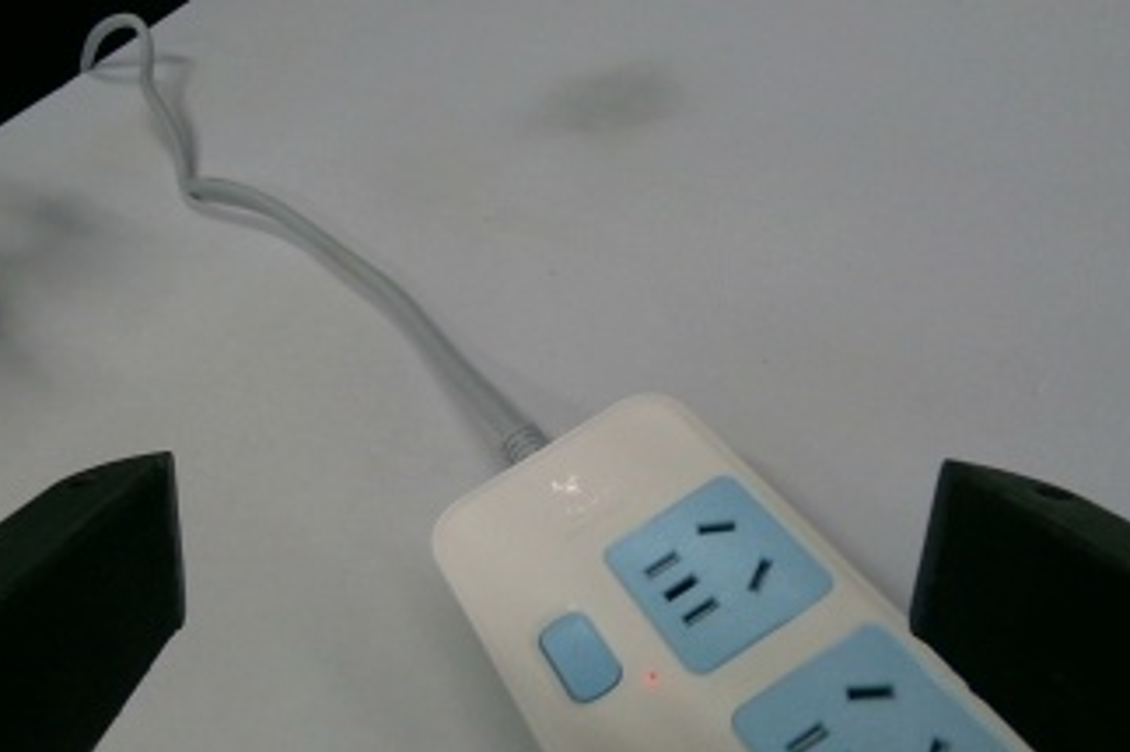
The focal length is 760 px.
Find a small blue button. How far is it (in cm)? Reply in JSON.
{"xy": [589, 673], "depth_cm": 14.9}
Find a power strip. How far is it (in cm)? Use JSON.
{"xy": [743, 708], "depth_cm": 13.6}
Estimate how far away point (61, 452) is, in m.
0.286
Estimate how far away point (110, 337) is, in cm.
32.3
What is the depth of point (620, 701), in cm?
14.4
